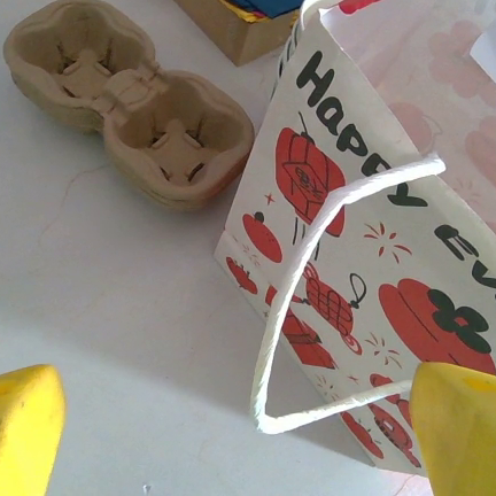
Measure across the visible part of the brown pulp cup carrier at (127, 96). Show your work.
Actual size: about 21.4 cm
Opposite edges: (28, 17), (231, 179)
Apparent size = sqrt((231 - 28)^2 + (179 - 17)^2) = 260 px
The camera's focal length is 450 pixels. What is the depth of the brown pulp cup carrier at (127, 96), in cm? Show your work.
Distance from the camera = focal length * actual size / apparent size = 450 * 21.4 / 260 = 37.0 cm
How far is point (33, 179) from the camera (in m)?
0.384
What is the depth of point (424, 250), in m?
0.170
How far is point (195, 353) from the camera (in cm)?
35.0
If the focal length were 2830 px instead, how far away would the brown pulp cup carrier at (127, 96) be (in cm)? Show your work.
Distance from the camera = focal length * actual size / apparent size = 2830 * 21.4 / 260 = 232.9 cm
